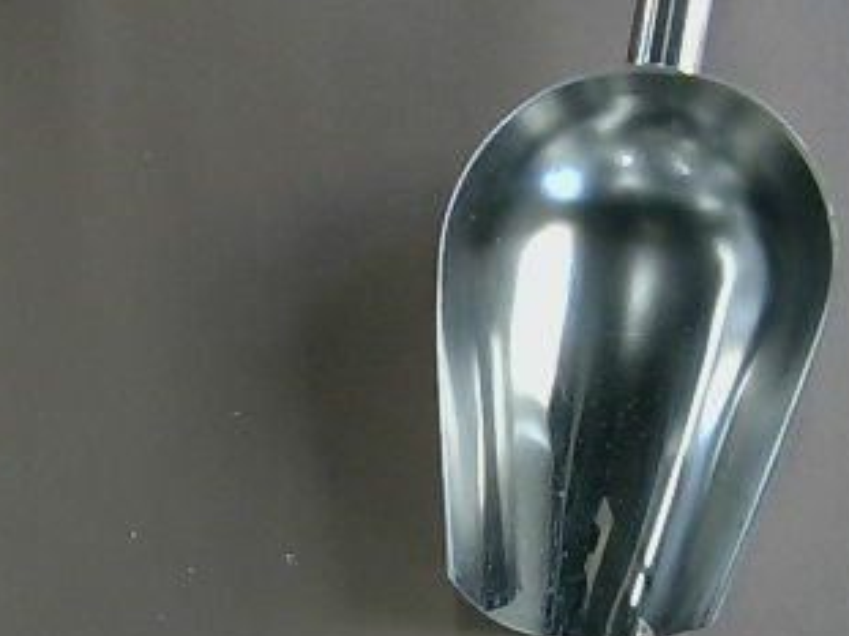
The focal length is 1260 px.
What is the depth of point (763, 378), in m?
0.314
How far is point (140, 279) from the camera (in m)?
0.350
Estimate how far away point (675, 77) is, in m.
0.300
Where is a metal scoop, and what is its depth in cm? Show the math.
Pixel: (637, 244)
Edges: (449, 210), (825, 210)
Size in pixels = 825 - 449 = 376 px
Real size: about 9.0 cm
Distance = focal length * real size / size in pixels = 1260 * 9.0 / 376 = 30.2 cm
